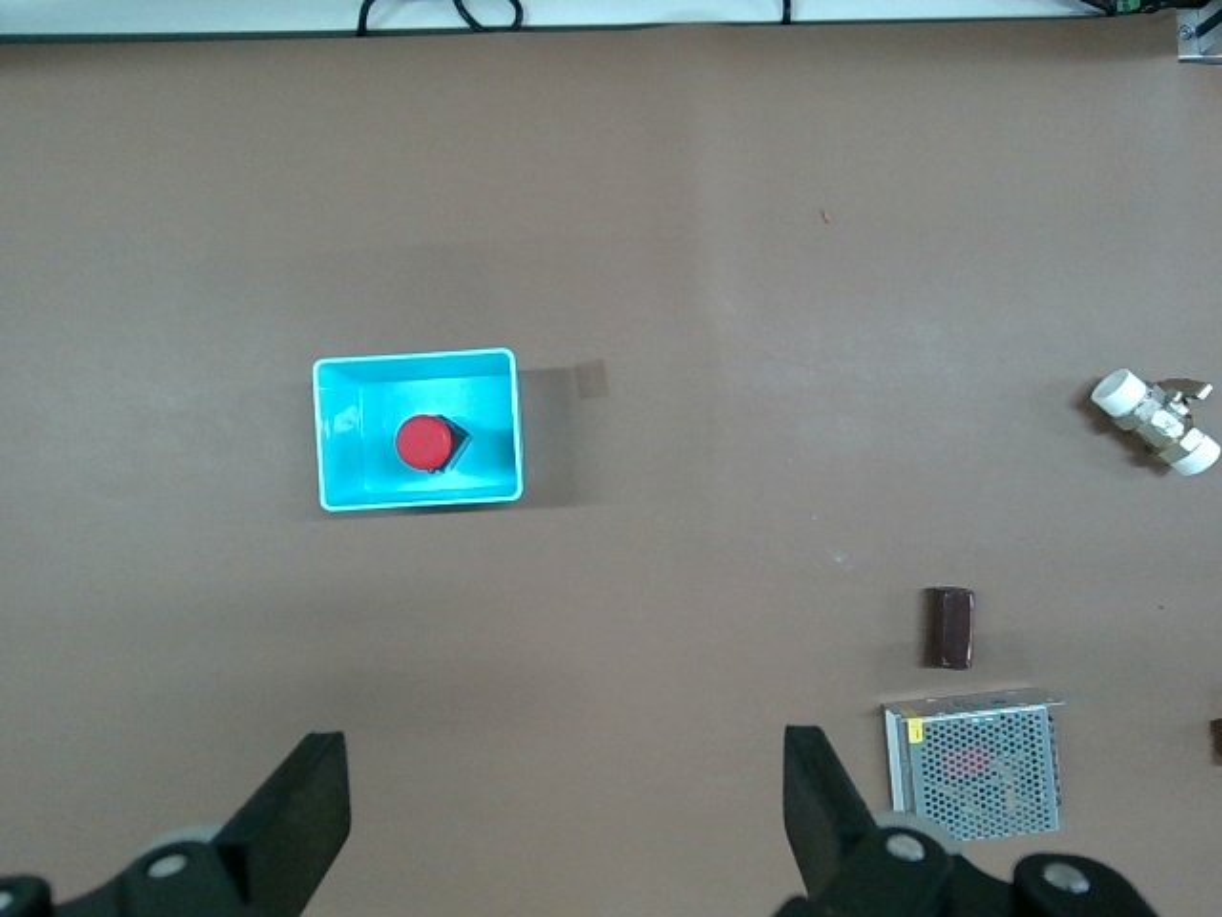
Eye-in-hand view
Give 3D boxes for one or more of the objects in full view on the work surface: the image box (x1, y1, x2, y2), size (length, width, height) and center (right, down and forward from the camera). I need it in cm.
dark brown block: [926, 586, 976, 671], [6.3, 2.8, 2.1], [27.1, 13.4, 58.6] cm

